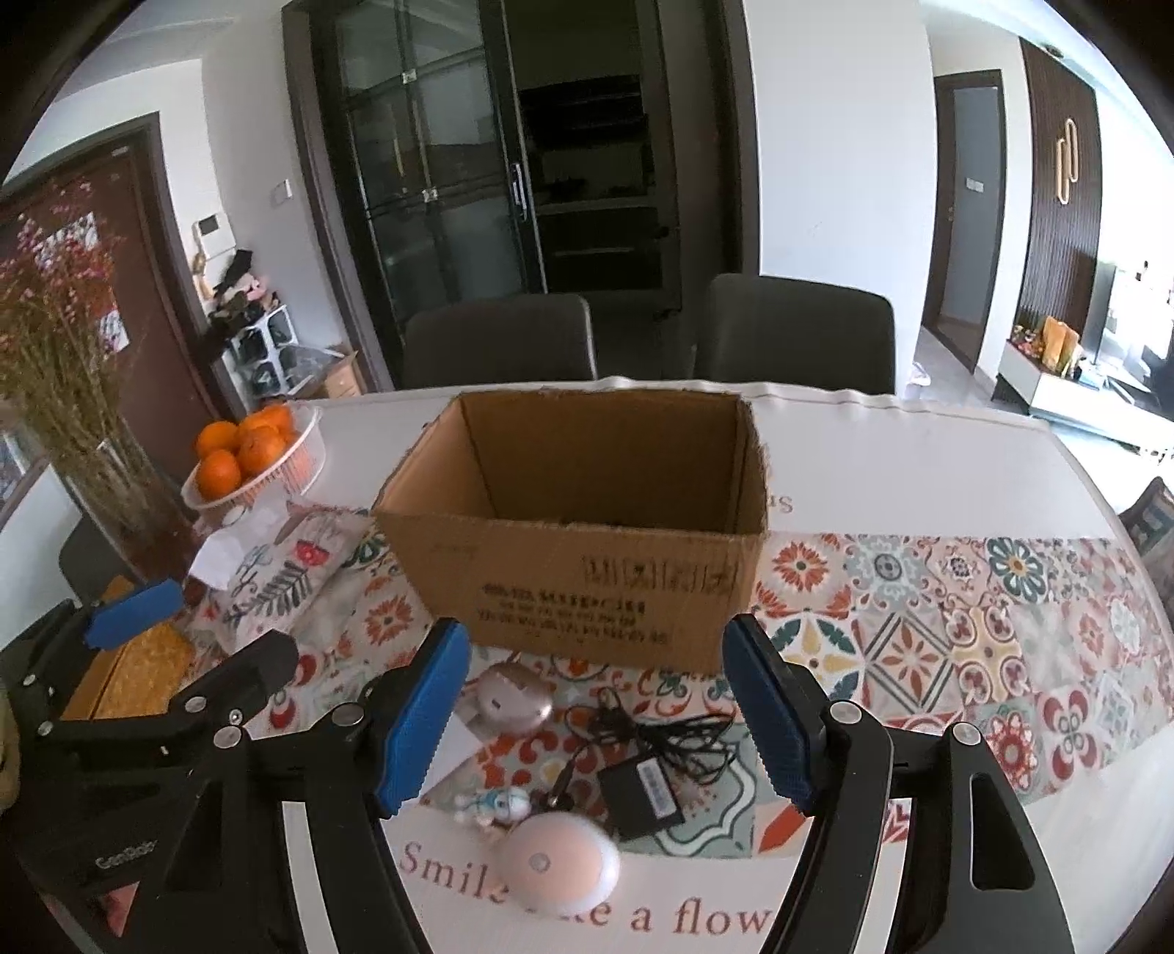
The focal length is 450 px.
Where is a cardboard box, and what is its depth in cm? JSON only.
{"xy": [617, 564], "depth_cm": 23.5}
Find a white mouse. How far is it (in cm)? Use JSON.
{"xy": [556, 862], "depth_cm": 19.9}
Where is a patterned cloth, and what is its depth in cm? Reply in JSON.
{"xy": [931, 614], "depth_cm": 31.2}
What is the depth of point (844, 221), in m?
1.017
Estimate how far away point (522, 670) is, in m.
0.308
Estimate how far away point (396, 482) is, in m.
0.281
